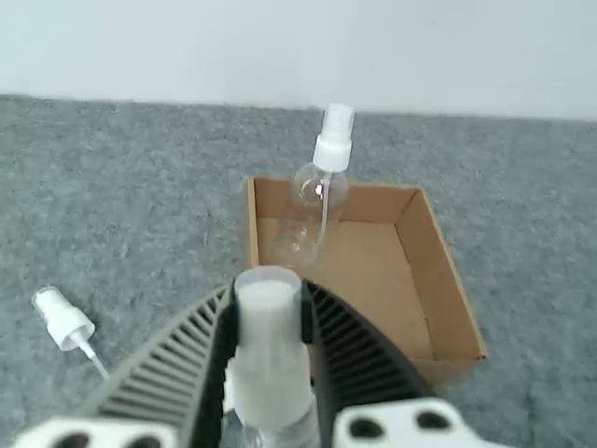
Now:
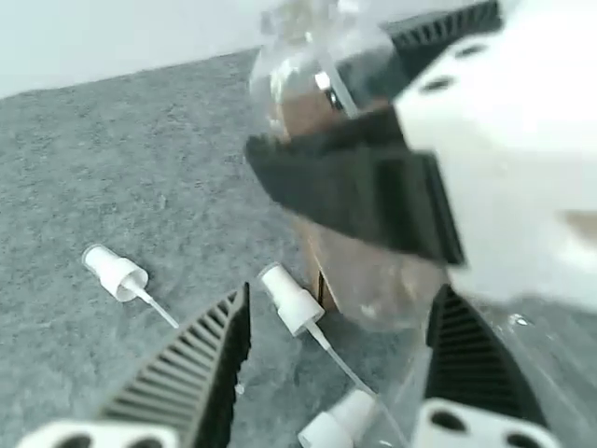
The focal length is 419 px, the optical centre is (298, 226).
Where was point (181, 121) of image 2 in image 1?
[158, 167]
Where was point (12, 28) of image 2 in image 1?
[9, 35]
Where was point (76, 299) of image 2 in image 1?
[16, 336]
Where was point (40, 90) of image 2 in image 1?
[21, 96]
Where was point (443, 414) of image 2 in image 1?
on the gripper
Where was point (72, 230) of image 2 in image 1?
[25, 260]
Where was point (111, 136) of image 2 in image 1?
[85, 167]
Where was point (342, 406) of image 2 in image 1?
out of view
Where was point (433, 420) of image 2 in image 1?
on the gripper
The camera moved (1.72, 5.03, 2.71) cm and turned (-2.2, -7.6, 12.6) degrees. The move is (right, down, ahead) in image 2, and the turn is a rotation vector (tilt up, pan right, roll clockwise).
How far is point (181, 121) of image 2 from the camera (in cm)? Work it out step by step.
Same point in image 1: (158, 167)
Lens distortion: small
With the camera's turn undone = (158, 167) rotated by (2.2, 7.6, -12.6) degrees = (206, 178)
Parallax in y = 178 - 121 = 57 px
Pixels from centre = 178 - 226 = -48 px
Depth = (focal length * move down - pixels from centre * move ahead) / parallax = (419 * 5.03 - (-48) * 2.71) / 57 = (2107.57 - (-130.08)) / 57 = 2237.65 / 57 = 39.3 cm
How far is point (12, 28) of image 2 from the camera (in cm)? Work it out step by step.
Same point in image 1: (9, 35)
Lens distortion: small
With the camera's turn undone = (9, 35) rotated by (2.2, 7.6, -12.6) degrees = (48, 90)
Parallax in y = 90 - 28 = 62 px
Pixels from centre = 90 - 226 = -136 px
Depth = (focal length * move down - pixels from centre * move ahead) / parallax = (419 * 5.03 - (-136) * 2.71) / 62 = (2107.57 - (-368.56)) / 62 = 2476.13 / 62 = 39.9 cm
